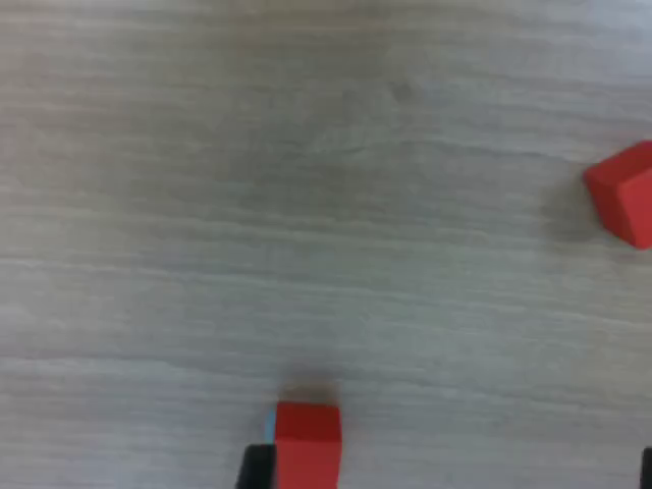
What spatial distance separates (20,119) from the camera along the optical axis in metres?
0.218

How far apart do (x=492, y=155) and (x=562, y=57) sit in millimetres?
40

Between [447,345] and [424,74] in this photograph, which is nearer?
[424,74]

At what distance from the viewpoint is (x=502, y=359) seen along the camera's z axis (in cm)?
24.9

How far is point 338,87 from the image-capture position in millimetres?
218

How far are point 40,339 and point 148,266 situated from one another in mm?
52

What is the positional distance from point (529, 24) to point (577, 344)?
0.403 ft

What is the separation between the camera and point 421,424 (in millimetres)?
256

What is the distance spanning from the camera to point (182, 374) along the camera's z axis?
0.810ft

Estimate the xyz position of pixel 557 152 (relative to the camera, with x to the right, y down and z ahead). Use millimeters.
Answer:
(84, -34, 226)

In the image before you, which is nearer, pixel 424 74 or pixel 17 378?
pixel 424 74

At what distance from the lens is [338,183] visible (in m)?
0.227

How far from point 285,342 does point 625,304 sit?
0.132m

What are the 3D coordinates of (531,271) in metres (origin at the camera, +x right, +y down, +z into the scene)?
(0.079, 0.010, 0.238)

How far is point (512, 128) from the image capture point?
223 millimetres

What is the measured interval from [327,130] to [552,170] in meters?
0.083

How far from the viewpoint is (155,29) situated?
0.211m

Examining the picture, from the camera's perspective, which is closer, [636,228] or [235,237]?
[636,228]

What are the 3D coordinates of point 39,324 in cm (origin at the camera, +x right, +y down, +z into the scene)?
(-10.9, 3.0, 24.0)

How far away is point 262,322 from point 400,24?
0.393 ft

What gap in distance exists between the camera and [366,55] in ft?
0.706
